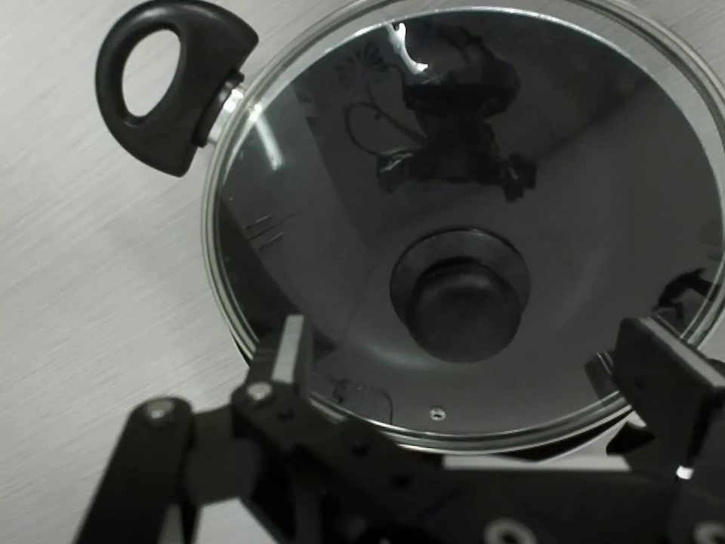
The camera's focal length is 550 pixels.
What's the depth of the point at (411, 283) in this frame in centimeters?
About 22.8 centimetres

camera to the point at (226, 175) distance pls
Use centimeters.
About 25.9 centimetres

Find the depth of the point at (87, 30). Use centimeters.
About 33.9 centimetres

dist the point at (226, 175) to the point at (4, 389) in centimeters?
About 33.4 centimetres

